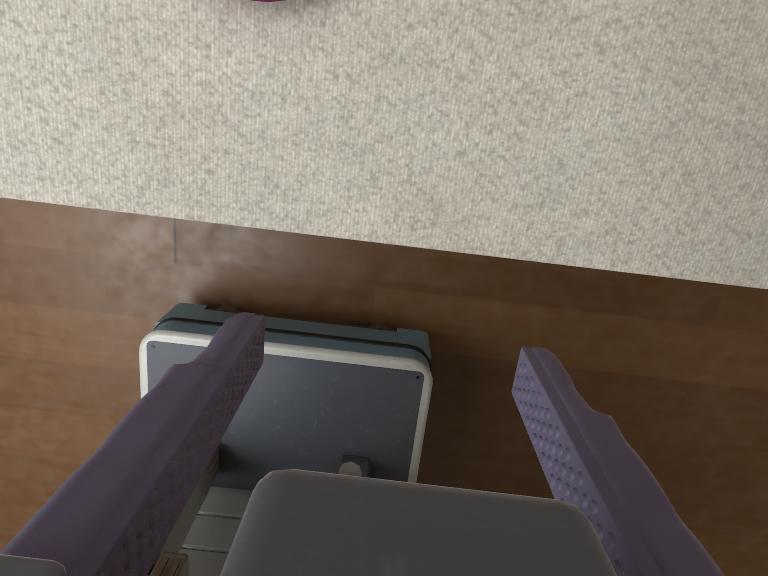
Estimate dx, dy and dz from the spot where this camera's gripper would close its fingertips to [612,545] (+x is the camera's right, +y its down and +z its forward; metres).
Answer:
(0.039, 0.025, -0.075)

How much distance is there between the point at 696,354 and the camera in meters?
1.185

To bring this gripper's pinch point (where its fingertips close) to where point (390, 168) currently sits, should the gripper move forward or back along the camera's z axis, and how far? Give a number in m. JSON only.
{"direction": "forward", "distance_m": 0.194}

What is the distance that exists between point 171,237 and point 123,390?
413mm

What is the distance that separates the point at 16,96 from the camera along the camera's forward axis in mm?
351

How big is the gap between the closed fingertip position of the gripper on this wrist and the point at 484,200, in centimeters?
22.7

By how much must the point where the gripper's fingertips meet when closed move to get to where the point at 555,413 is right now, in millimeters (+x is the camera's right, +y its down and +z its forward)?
(40, 10, -39)

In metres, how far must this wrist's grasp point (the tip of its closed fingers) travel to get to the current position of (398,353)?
0.834

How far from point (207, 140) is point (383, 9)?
145 millimetres

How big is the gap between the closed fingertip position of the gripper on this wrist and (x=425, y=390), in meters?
0.836

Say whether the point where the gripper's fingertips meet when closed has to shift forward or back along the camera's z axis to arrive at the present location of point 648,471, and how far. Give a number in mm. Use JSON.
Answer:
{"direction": "back", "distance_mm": 59}

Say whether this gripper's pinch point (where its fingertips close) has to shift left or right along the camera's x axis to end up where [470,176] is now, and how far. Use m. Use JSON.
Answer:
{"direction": "right", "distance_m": 0.058}

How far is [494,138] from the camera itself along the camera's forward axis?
353 mm

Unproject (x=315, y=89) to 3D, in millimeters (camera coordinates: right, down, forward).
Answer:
(-46, -132, 345)

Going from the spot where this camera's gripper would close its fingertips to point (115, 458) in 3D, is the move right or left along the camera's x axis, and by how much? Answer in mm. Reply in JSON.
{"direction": "left", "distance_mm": 50}

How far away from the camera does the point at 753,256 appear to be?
37.5 cm

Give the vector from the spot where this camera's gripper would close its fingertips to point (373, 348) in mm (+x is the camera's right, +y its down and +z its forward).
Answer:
(-22, 95, 835)

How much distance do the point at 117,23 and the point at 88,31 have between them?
0.067ft

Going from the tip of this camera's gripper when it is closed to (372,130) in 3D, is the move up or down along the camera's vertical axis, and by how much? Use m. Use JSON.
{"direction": "up", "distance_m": 0.128}

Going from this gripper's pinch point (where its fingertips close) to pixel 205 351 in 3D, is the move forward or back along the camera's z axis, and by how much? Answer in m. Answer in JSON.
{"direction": "back", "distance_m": 0.031}
